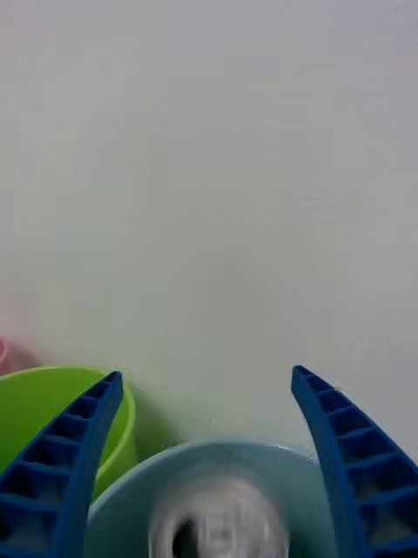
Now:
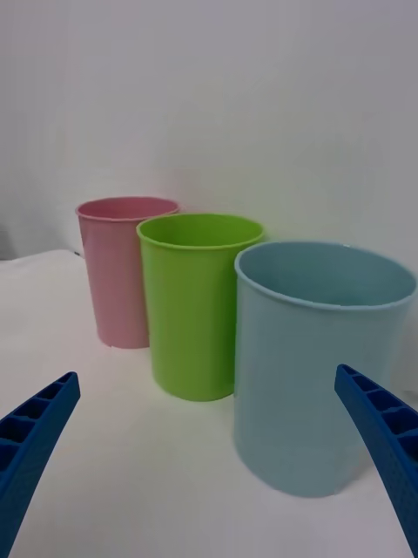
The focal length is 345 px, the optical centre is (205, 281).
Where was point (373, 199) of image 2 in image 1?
[296, 355]
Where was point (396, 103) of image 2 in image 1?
[307, 208]
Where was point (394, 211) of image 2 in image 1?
[334, 377]
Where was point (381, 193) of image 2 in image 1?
[309, 347]
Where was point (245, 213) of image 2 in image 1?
[107, 360]
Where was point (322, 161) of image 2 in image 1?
[205, 294]
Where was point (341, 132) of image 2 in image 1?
[227, 251]
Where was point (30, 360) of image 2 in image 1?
out of view
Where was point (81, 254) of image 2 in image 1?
out of view
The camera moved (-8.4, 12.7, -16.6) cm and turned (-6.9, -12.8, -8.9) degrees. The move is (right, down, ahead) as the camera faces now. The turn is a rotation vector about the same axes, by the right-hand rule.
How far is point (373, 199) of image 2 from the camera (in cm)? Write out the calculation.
In image 1: (296, 355)
Lens distortion: small
Without the rotation = (296, 355) rotated by (6.9, 12.8, 8.9) degrees = (371, 337)
Shift in y = 337 - 199 = 138 px
Pixels from centre = 337 - 281 = 56 px
Depth = (focal length × move down - pixels from centre × move ahead) / shift = (345 × 12.7 - 56 × (-16.6)) / 138 = (4381.5 - (-929.6)) / 138 = 5311.1 / 138 = 38.5 cm
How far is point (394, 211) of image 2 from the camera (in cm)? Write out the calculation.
In image 1: (334, 377)
Lens distortion: small
Without the rotation = (334, 377) rotated by (6.9, 12.8, 8.9) degrees = (410, 368)
Shift in y = 368 - 211 = 157 px
Pixels from centre = 368 - 281 = 87 px
Depth = (focal length × move down - pixels from centre × move ahead) / shift = (345 × 12.7 - 87 × (-16.6)) / 157 = (4381.5 - (-1444.2)) / 157 = 5825.7 / 157 = 37.1 cm
